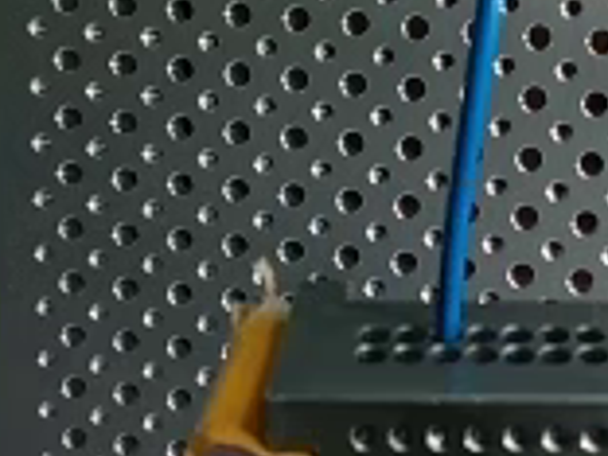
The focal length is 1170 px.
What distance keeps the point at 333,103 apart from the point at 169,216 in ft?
0.237

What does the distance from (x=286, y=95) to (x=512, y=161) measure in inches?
3.10

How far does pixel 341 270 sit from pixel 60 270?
0.103 meters

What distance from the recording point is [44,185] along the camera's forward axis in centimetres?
42.9

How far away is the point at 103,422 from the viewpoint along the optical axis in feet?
1.477

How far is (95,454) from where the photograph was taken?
0.453 metres

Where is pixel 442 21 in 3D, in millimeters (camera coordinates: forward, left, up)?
(372, -44, 66)

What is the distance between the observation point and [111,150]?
41.8cm

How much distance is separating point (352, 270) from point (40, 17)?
13.6cm

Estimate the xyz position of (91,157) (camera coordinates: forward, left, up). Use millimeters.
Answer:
(421, 73, 25)

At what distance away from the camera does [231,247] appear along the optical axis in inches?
16.47

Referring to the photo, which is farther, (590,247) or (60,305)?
(60,305)

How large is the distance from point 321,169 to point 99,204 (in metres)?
0.083

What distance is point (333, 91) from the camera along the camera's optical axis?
389mm

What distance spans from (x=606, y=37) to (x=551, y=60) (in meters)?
0.020

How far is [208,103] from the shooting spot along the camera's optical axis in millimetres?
406

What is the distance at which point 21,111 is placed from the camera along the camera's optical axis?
0.424 m

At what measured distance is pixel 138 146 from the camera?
415mm

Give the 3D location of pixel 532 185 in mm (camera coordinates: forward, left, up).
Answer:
(378, -74, 14)
